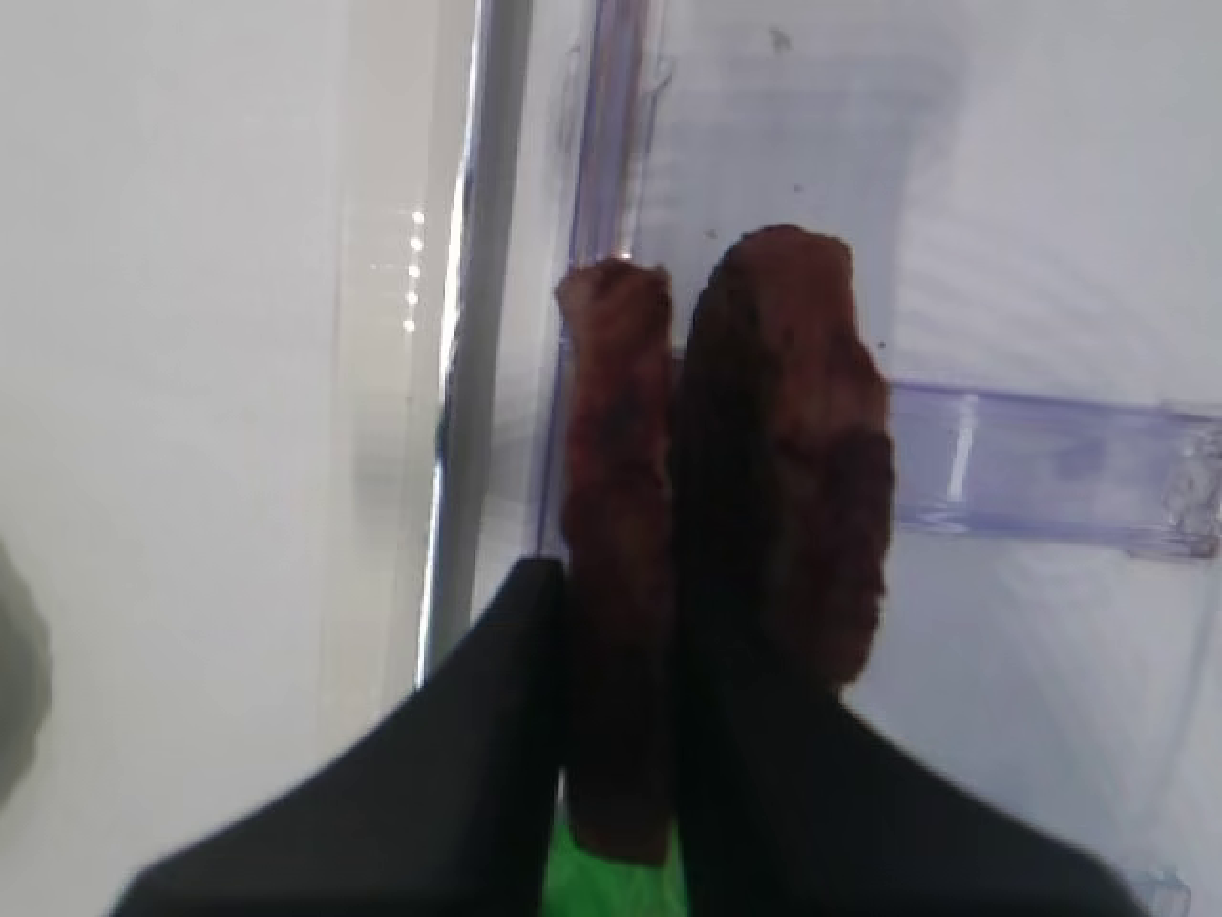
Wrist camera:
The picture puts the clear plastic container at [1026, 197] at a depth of 0.203 m.
